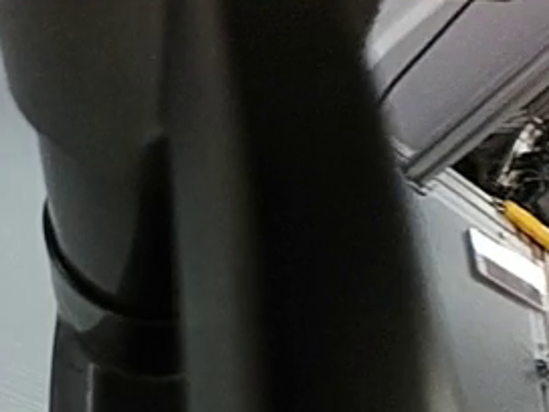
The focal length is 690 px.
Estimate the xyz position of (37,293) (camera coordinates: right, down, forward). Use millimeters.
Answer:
(-167, 61, 462)

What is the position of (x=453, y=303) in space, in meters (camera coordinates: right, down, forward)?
(0.200, 0.104, 0.742)

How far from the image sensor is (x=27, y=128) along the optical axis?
0.55m

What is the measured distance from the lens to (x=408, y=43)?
734 millimetres

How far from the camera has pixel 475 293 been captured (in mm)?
787

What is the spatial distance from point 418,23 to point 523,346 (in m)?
0.40

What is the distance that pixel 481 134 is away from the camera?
2.547 ft

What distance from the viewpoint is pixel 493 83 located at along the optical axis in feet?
2.46

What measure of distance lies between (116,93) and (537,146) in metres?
2.98

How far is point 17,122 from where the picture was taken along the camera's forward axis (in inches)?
21.38

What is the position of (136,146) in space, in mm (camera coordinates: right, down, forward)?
(-12, -5, 60)

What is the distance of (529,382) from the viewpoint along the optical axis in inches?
30.01

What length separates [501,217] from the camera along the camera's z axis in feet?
3.09

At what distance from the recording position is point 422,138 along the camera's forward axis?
82.2 cm
